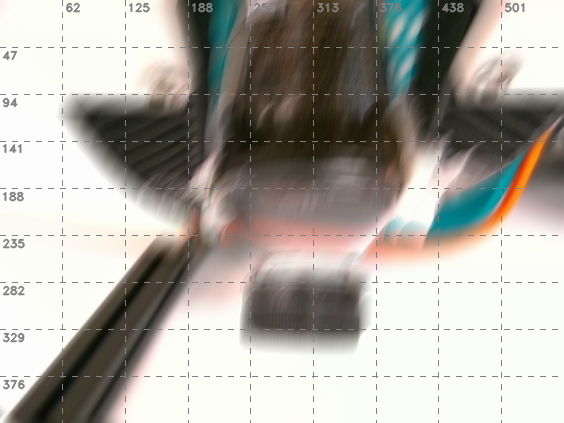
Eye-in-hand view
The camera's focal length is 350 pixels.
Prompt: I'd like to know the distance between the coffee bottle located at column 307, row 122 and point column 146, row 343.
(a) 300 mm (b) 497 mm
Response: a

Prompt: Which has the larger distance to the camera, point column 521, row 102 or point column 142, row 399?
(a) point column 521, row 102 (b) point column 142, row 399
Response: b

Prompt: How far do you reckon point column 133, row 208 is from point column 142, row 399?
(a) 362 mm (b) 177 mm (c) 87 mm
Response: b

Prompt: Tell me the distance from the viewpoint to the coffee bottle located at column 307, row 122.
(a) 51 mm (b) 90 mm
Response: b

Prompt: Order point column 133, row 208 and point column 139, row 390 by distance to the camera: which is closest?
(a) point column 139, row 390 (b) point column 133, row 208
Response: a

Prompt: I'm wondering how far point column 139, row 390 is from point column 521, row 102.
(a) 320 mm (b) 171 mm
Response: a

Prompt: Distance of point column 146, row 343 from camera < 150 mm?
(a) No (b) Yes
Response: a

